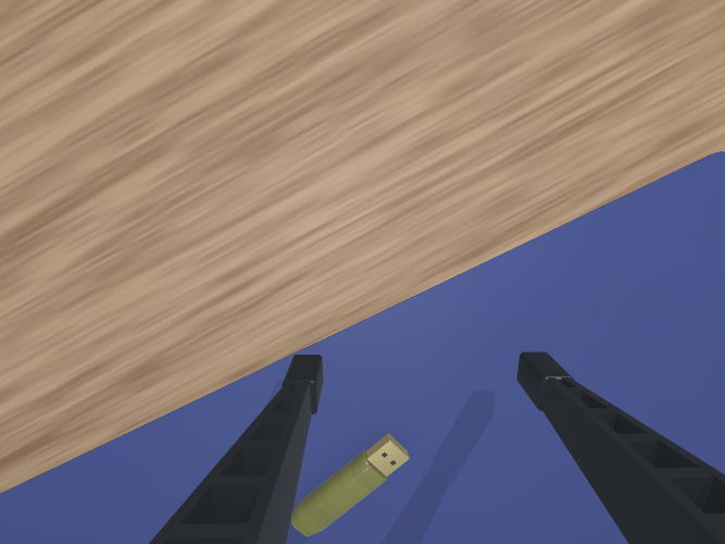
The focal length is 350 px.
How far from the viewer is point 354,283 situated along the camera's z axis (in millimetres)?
125

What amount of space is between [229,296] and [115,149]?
0.185 feet

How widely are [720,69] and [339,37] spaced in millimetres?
127

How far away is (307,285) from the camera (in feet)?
0.41

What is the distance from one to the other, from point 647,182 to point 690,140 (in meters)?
0.02

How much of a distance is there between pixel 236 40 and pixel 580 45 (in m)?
0.11

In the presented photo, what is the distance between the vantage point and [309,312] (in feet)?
0.41

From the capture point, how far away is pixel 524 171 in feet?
0.39

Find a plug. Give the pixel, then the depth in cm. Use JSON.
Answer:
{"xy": [348, 485], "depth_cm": 13.4}

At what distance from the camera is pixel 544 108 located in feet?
0.37

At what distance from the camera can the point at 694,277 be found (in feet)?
0.43

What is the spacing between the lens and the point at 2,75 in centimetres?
10.4

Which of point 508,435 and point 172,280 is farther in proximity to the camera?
point 508,435

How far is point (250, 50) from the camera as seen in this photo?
10.5 cm

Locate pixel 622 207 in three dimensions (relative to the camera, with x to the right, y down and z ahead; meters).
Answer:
(0.093, -0.023, 0.122)

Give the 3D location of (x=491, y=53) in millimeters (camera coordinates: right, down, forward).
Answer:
(41, -68, 109)

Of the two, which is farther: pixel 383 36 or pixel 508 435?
pixel 508 435
